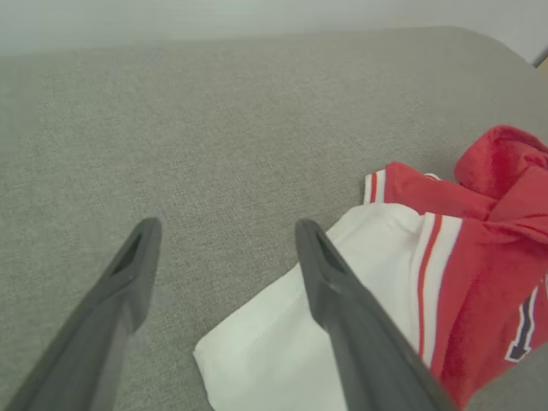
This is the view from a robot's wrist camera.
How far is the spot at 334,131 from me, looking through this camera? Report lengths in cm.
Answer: 28.9
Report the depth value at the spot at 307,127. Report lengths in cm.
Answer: 28.2
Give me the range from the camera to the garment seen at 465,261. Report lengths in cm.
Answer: 18.5
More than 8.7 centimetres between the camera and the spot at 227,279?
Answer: yes
